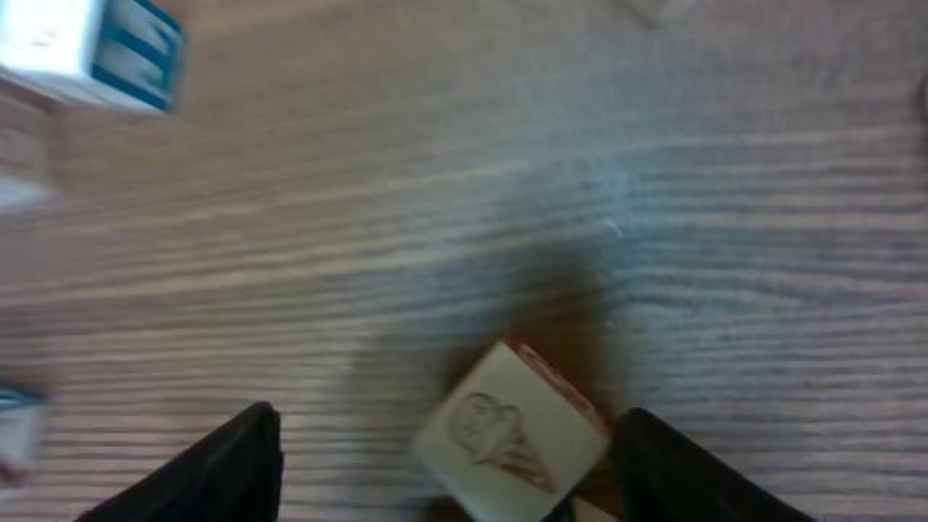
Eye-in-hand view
Seen by the camera, which item is not farther right, the blurred blue-faced cube at x=112, y=52 or the single cream cube at x=506, y=434?
the blurred blue-faced cube
In an unmirrored copy of the camera image, which side of the blurred blue-faced cube at x=112, y=52 would the single cream cube at x=506, y=434 appear on: right or left?
right
In pixel coordinates with the origin at the top-left and y increasing downward, which has the larger y value: the blurred blue-faced cube at x=112, y=52 or the single cream cube at x=506, y=434?
the single cream cube
